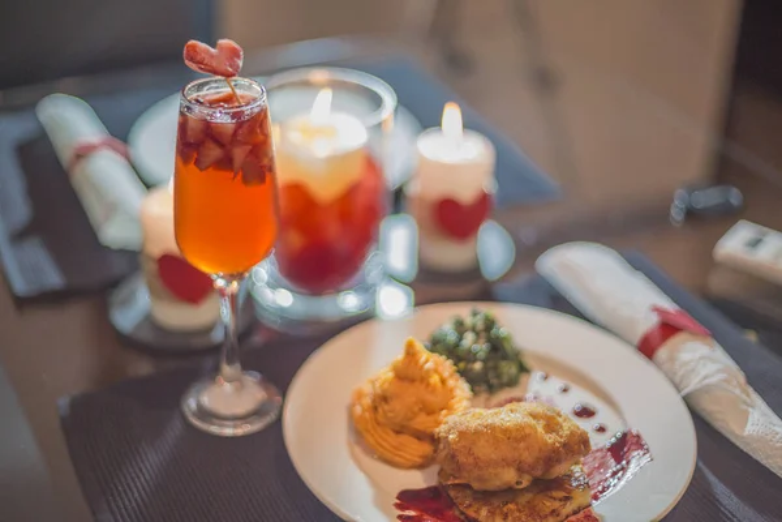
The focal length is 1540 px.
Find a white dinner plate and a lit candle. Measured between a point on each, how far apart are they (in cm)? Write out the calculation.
White dinner plate: at (164, 123), depth ≈ 132.1 cm
Lit candle: at (451, 192), depth ≈ 117.6 cm
Difference across the image ≈ 24.8 cm
Depth difference = 132.1 − 117.6 = 14.5 cm
Distance = √(difference across the image² + depth difference²) = √(24.8² + 14.5²) = 28.7 cm
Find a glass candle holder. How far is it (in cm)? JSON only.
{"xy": [327, 193], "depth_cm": 113.2}
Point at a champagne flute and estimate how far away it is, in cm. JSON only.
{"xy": [226, 234], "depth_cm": 101.1}
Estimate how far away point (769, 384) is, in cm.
108.1
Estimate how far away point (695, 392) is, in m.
1.055
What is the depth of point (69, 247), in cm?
120.3
